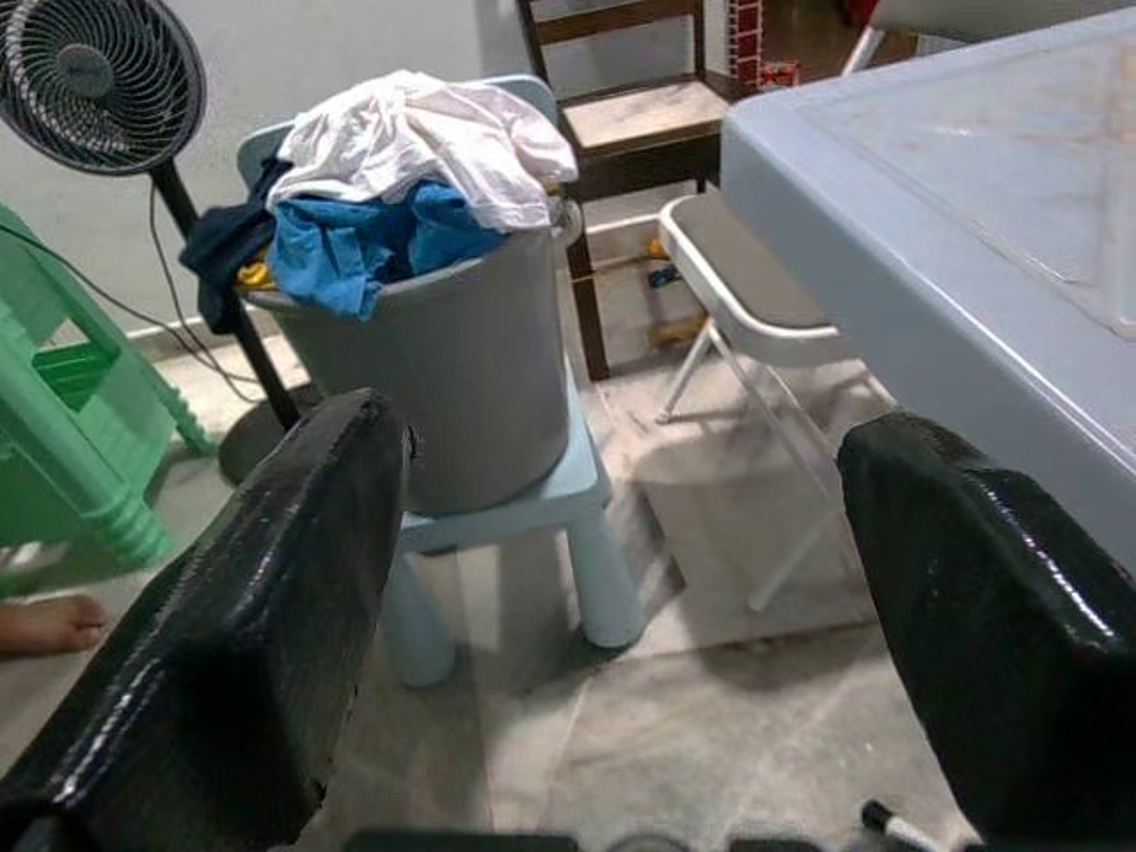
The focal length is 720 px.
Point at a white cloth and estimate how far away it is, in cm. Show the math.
Pixel: (400, 128)
Edge pixels: (288, 136), (575, 161)
Size in pixels = √((575 - 288)² + (161 - 136)²) = 288 px
True size ≈ 25.3 cm
Distance from the camera = focal length × true size / size in pixels = 720 × 25.3 / 288 = 63.2 cm
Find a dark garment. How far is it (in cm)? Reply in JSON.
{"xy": [226, 235], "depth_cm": 63.8}
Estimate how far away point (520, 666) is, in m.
1.00
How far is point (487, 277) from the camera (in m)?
0.60
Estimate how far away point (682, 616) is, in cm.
101.8
